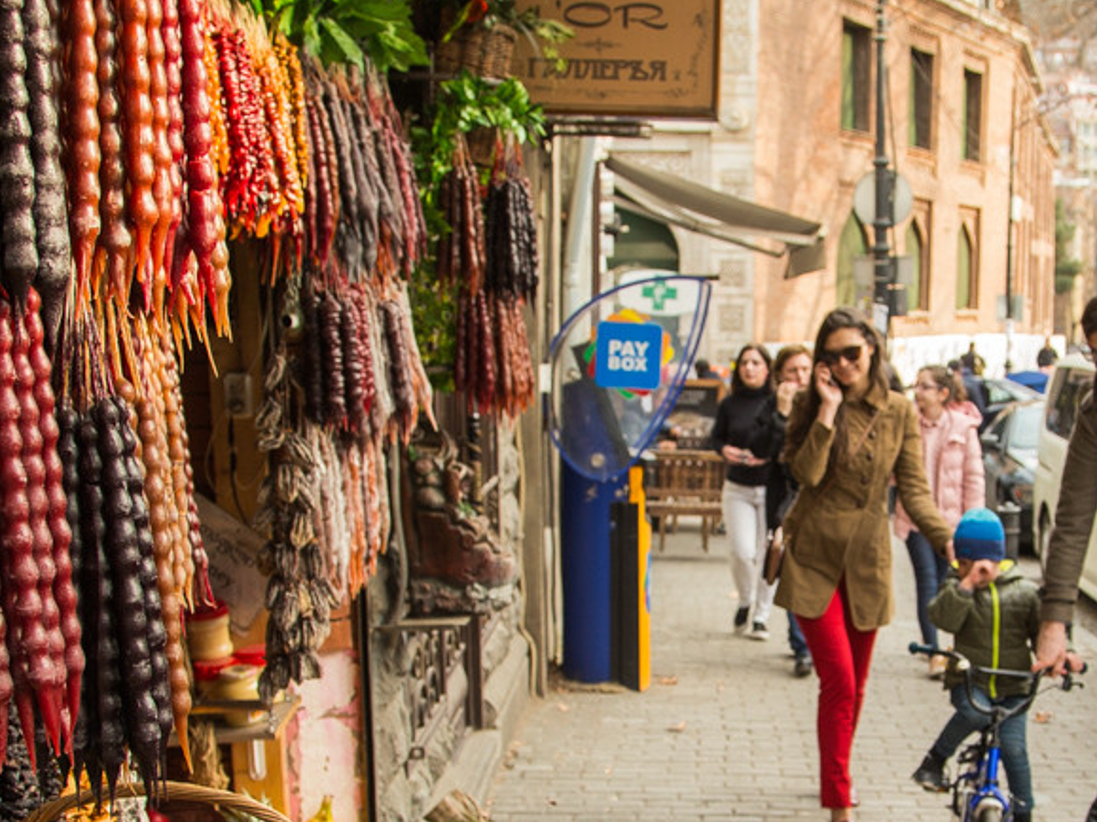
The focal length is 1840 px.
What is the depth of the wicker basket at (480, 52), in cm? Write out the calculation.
Opposite edges: (434, 52), (514, 52)
True span ≈ 29.0 cm
Span in pixels = 514 - 434 = 80 px
Distance = focal length * true span / span in pixels = 1840 * 29.0 / 80 = 667.0 cm
